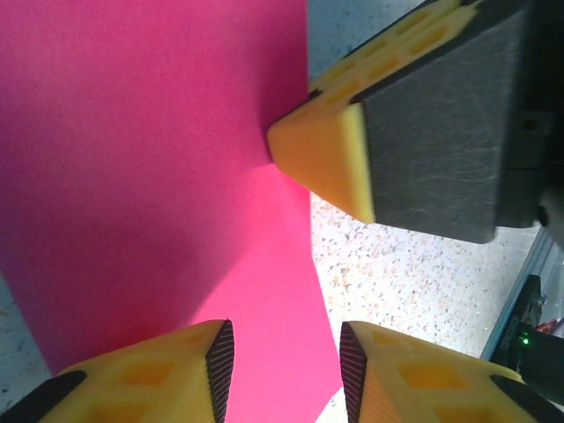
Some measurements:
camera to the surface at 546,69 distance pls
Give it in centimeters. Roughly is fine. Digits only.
8
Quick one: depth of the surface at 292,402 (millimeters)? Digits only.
146
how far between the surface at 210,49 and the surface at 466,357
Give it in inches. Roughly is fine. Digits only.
4
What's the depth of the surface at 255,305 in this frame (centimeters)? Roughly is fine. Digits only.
13
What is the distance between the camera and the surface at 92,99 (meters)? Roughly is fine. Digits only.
0.09
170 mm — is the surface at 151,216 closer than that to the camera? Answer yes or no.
yes
